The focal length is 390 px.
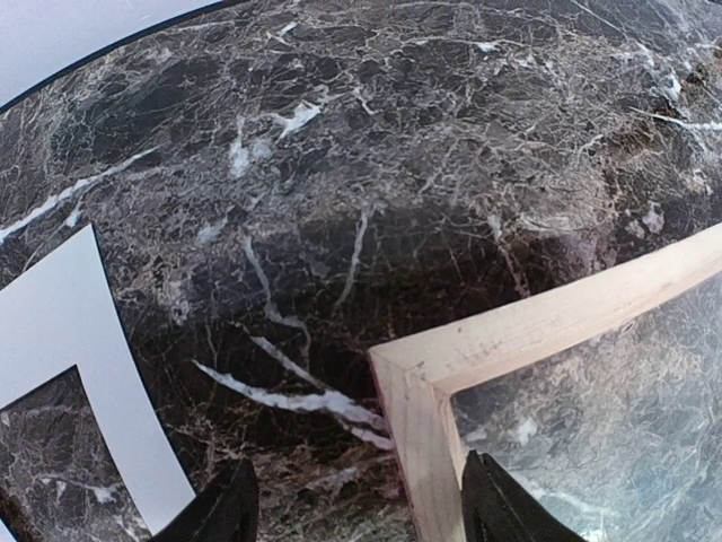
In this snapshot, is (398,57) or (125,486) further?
(398,57)

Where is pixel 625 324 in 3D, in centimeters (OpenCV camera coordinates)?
(10.7, 2.0, 12.4)

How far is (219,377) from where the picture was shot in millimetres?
120

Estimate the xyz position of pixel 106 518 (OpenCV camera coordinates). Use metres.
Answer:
(-0.093, 0.094, 0.106)

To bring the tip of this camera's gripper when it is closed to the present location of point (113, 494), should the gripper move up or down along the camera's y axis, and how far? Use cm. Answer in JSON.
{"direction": "down", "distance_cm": 2.8}

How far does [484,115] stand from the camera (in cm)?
14.3

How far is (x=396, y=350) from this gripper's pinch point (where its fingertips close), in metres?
0.037

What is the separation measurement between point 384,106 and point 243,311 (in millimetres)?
94

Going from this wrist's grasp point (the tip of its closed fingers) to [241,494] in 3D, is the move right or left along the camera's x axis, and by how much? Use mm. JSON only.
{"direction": "left", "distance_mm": 27}

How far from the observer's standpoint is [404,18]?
6.17 inches

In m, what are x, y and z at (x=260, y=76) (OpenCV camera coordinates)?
(-0.039, -0.084, 0.148)

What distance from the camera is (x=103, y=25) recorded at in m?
0.157

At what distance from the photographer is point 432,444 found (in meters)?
0.104

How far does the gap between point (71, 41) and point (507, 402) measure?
0.924ft

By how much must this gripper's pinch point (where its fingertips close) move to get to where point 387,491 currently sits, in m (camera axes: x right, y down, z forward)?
(0.009, 0.017, 0.019)

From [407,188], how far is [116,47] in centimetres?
17.4

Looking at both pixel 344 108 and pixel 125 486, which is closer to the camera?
pixel 125 486

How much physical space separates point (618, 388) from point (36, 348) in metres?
0.231

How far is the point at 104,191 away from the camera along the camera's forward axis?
136mm

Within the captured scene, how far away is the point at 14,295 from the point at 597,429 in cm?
24.5

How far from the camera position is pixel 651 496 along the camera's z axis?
107mm

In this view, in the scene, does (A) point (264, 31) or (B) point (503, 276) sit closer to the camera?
(B) point (503, 276)

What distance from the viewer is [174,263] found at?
129 mm

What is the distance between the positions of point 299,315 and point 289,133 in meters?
0.069

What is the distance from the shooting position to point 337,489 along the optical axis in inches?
4.41
